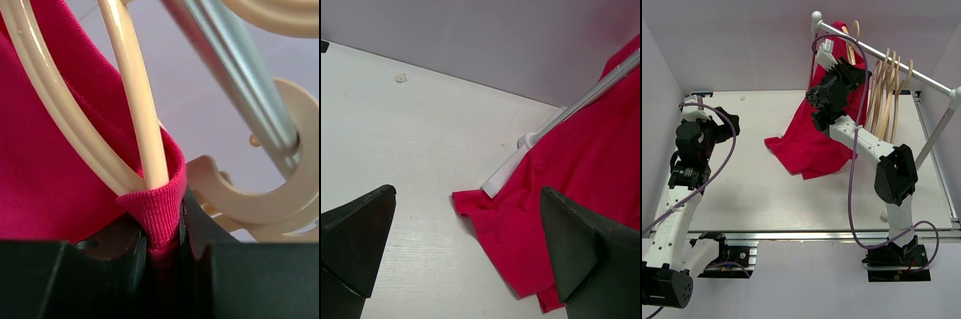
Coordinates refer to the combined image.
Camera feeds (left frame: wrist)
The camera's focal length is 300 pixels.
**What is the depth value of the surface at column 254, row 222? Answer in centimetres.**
Approx. 16.1 centimetres

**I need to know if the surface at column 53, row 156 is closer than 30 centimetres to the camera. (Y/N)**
Y

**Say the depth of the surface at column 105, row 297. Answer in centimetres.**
Approx. 5.3 centimetres

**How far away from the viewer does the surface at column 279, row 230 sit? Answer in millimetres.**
Approx. 165 millimetres

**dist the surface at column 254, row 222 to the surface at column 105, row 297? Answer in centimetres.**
Approx. 12.5 centimetres

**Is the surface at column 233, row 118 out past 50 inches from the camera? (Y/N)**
N

